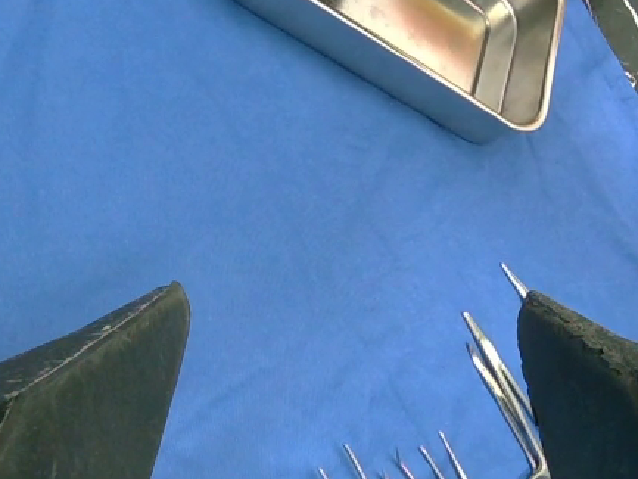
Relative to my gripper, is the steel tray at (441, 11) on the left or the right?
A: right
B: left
A

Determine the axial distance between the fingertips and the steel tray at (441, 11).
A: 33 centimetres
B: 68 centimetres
A

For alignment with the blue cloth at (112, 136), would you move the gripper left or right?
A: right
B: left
B

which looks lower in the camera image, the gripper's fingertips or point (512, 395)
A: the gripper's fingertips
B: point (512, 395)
B

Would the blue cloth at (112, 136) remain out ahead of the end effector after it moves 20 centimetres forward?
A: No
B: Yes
A

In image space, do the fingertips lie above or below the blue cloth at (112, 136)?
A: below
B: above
A

